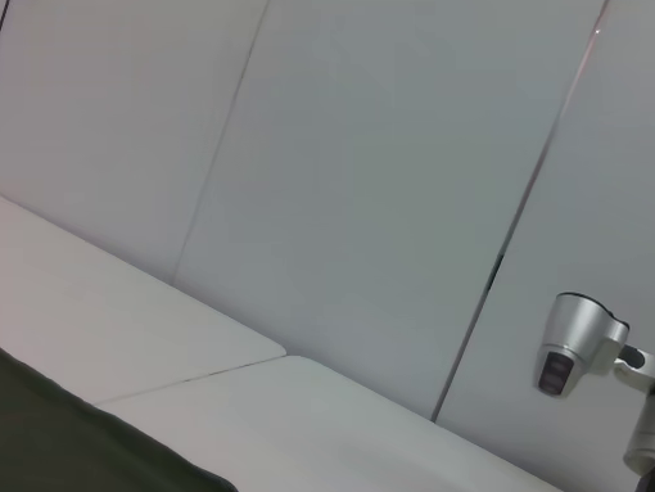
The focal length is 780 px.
how far behind pixel (233, 430), depth-wise, is pixel (270, 254) in cm?
30

Quick check: how far is pixel (455, 424) from pixel (563, 72) in cm?
40

Which one is closer up, pixel (213, 235) or pixel (608, 240)?
pixel (608, 240)

